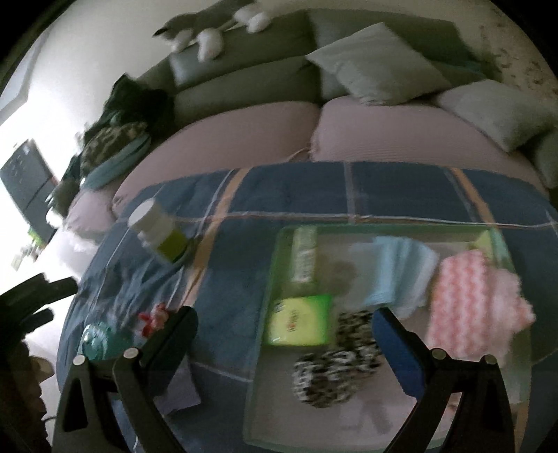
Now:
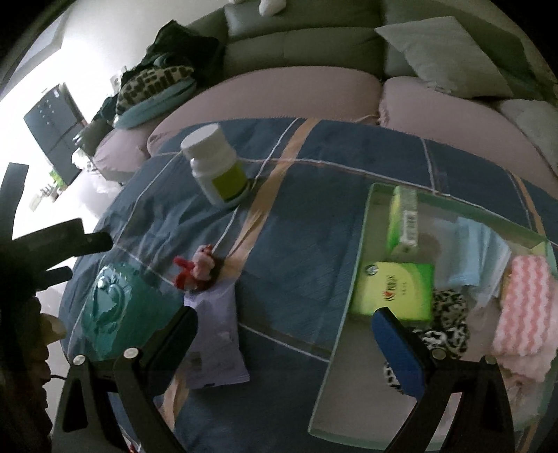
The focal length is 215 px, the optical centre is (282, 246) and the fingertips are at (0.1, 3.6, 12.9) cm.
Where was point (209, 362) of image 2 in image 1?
[172, 393]
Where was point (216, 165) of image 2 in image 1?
[157, 235]
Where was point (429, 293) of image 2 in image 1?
[326, 321]
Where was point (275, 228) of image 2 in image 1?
[211, 279]
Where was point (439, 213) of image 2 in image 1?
[355, 238]
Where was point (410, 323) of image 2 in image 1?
[313, 348]
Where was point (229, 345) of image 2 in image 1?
[184, 378]
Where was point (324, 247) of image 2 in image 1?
[250, 290]
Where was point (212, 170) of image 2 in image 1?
[155, 239]
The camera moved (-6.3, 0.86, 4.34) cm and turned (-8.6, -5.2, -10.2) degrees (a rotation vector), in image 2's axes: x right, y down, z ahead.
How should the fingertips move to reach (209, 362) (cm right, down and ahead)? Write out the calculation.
In image 1: (172, 393)
Lens distortion: too large to triangulate
Depth ≈ 15.6 cm
Right of the camera ≈ -6.3 cm
Down from the camera ≈ 10.0 cm
From the fingertips = (right, down, depth) − fingertips = (-6.3, 10.0, 15.6) − (0.1, 3.6, 12.9) = (-6.4, 6.4, 2.7) cm
If I closed now, would that point be between the fingertips? no
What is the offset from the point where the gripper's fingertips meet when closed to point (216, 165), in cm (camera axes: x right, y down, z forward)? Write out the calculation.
In image 1: (157, 235)
Lens distortion: too large to triangulate
Depth ≈ 21.6 cm
Right of the camera ≈ -7.3 cm
Down from the camera ≈ -8.8 cm
From the fingertips = (right, down, depth) − fingertips = (-7.3, -8.8, 21.6) − (0.1, 3.6, 12.9) = (-7.4, -12.4, 8.7) cm
If I closed now, would that point be between the fingertips? no
